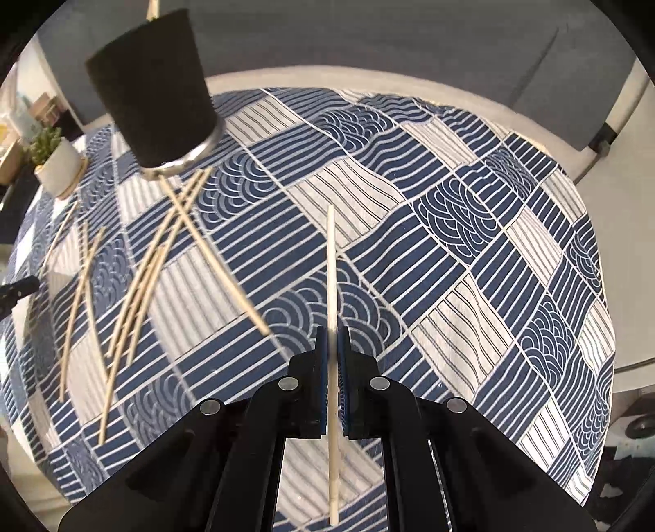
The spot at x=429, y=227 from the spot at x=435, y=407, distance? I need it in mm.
154 mm
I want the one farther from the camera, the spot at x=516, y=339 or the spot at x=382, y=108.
the spot at x=382, y=108
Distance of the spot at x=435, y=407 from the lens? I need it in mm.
72 mm
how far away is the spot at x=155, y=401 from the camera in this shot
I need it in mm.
137 mm
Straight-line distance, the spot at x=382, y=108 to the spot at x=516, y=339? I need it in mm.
284 mm
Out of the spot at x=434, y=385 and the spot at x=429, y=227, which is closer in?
the spot at x=434, y=385
